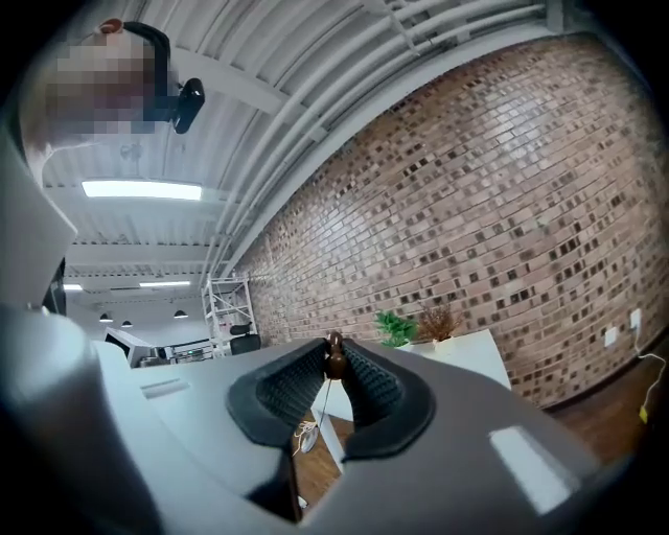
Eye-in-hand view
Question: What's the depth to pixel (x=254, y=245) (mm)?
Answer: It's 2231 millimeters away.

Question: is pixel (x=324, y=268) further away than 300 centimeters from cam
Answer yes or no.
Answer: No.

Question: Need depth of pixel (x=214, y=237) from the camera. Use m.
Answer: 2.107 meters.

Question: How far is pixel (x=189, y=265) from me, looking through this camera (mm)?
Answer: 3210 millimeters or so.

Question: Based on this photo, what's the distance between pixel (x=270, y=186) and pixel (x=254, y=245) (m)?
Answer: I'd say 0.902 meters.

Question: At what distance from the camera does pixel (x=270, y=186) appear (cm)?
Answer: Close to 185.4 centimeters.

